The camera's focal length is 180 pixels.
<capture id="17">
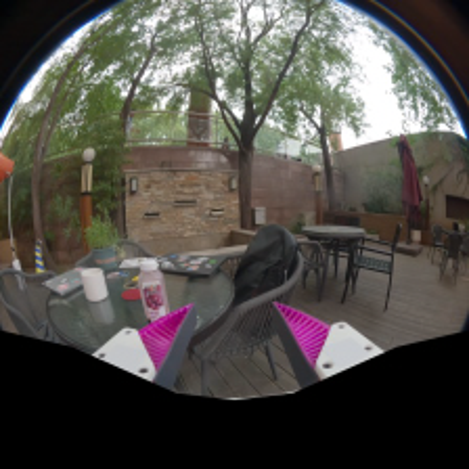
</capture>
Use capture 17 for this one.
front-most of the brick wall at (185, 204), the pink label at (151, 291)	The pink label.
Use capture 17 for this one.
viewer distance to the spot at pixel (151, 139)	312.1 cm.
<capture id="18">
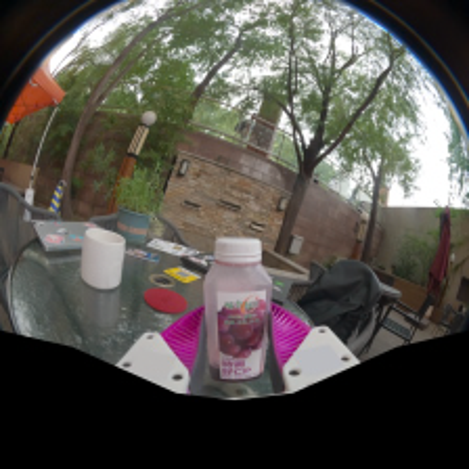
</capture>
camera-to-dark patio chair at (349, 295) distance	53.5 cm.
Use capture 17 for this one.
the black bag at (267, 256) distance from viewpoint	82.9 cm.
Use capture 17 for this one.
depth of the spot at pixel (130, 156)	293.7 cm.
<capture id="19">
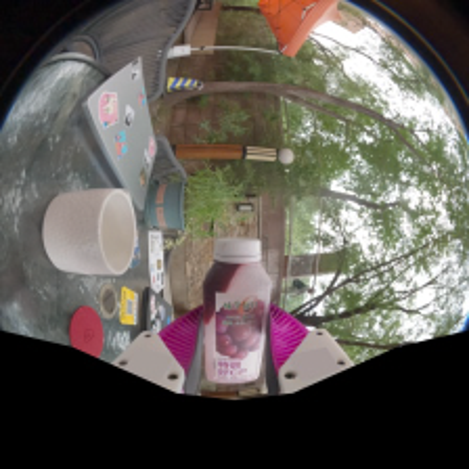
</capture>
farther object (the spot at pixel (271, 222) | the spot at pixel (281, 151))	The spot at pixel (271, 222).
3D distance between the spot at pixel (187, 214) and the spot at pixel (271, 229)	309.0 cm.
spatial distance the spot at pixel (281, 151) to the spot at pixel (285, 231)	161.2 cm.
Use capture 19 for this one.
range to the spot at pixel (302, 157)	266.2 cm.
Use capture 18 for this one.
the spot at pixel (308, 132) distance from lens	347.4 cm.
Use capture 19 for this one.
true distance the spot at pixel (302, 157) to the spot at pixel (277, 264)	209.6 cm.
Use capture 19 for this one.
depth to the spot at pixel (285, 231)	349.6 cm.
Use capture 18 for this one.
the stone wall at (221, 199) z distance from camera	342.2 cm.
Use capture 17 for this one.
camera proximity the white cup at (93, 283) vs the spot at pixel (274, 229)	The white cup at (93, 283).
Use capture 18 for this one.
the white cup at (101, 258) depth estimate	24.8 cm.
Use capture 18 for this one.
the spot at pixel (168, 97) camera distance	222.0 cm.
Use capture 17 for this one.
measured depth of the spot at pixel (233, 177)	403.9 cm.
